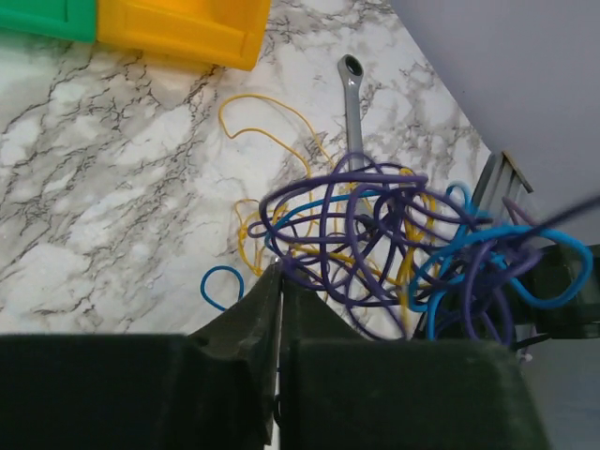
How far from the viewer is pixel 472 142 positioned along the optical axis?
1.874 ft

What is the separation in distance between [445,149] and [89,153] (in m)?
0.443

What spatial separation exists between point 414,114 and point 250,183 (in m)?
0.293

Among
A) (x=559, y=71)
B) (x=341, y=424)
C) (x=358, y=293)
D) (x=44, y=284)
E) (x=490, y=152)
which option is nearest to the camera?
(x=341, y=424)

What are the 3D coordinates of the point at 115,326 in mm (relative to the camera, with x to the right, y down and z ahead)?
(-113, 59, 221)

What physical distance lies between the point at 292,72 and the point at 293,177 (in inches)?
4.72

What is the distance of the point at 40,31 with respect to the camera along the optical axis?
0.218 metres

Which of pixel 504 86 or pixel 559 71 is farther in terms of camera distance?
pixel 504 86

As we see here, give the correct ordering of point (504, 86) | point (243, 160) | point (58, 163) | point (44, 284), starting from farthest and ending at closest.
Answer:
1. point (504, 86)
2. point (243, 160)
3. point (58, 163)
4. point (44, 284)

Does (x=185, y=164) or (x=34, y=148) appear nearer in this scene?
(x=34, y=148)

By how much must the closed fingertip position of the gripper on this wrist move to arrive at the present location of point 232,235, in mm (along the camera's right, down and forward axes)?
(-48, -14, 135)

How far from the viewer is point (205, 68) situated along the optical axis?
31.3 cm

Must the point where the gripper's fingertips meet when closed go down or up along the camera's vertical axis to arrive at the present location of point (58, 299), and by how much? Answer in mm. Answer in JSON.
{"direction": "down", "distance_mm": 21}

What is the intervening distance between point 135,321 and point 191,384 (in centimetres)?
21.8

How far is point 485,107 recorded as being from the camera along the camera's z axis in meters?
0.587

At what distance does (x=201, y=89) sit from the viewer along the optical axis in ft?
1.000

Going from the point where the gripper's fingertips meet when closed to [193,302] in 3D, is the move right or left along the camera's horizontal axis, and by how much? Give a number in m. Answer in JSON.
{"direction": "left", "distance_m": 0.069}

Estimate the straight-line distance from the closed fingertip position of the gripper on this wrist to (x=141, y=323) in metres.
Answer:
0.131

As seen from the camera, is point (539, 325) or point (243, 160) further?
point (539, 325)

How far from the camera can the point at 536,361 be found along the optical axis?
19.09 inches

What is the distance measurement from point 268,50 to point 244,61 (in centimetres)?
7.9

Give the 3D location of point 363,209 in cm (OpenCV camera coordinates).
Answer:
(6.1, -2.0, 37.0)

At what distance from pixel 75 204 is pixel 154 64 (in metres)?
0.131

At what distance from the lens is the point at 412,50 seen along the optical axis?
1.782 feet

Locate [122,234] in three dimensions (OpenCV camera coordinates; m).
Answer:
(-0.117, 0.003, 0.238)

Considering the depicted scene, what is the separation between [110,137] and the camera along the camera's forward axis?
0.251 meters

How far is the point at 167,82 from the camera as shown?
0.289 m
